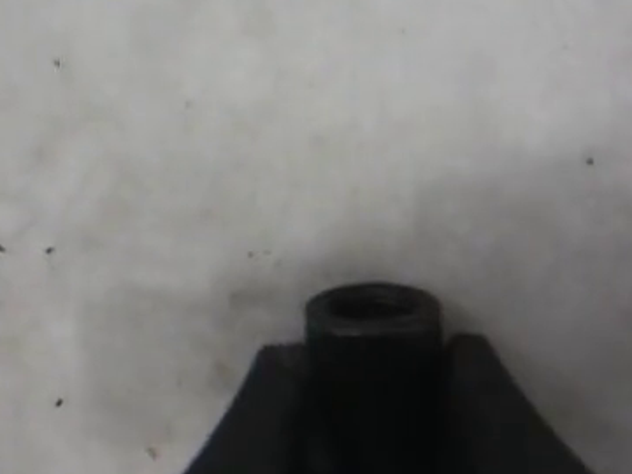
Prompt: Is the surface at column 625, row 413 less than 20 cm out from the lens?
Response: yes

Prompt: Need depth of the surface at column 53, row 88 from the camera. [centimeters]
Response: 12.0 cm

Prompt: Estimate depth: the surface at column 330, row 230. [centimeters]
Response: 12.1 cm

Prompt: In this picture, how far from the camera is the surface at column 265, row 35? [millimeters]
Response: 115 mm

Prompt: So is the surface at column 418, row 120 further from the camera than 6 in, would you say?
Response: no

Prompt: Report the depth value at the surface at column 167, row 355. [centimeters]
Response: 12.8 cm

